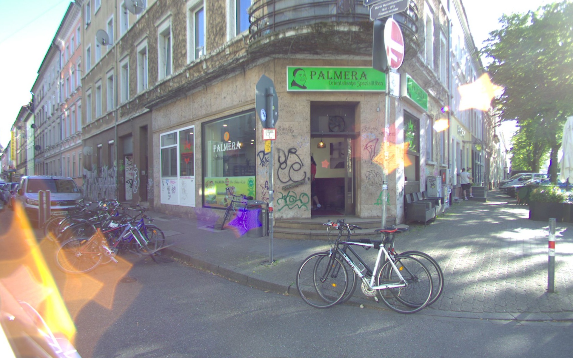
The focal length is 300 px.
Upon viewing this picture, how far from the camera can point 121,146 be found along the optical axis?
16497 millimetres

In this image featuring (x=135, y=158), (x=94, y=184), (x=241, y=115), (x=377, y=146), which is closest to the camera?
(x=377, y=146)

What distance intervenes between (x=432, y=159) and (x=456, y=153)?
6232 mm

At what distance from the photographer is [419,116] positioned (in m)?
9.46

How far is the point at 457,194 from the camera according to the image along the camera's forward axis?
16.3 m

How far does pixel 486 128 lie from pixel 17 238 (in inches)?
1635

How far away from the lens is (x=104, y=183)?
18.4 meters

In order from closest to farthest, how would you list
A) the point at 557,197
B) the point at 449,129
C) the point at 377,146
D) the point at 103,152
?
the point at 377,146, the point at 557,197, the point at 449,129, the point at 103,152

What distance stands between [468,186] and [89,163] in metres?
25.1

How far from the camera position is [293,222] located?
7.10 metres

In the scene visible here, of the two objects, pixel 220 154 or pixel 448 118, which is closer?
pixel 220 154

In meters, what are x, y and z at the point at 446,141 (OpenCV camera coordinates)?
(7.61, -1.63, 13.80)

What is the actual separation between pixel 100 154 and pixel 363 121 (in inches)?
733

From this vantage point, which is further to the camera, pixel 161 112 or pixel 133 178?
pixel 133 178

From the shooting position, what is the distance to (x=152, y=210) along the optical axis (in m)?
12.9

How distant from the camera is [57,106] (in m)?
30.0

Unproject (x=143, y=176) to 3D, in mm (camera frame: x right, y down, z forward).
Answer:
(-6645, -64, 14293)

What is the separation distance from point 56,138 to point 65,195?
25.4 metres

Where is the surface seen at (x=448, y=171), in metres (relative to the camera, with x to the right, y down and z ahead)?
(6.97, -0.24, 12.45)

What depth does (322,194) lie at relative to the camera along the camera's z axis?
392 inches

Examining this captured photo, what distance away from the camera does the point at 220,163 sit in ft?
33.3

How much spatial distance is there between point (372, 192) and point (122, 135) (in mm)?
13793

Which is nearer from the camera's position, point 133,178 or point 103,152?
point 133,178
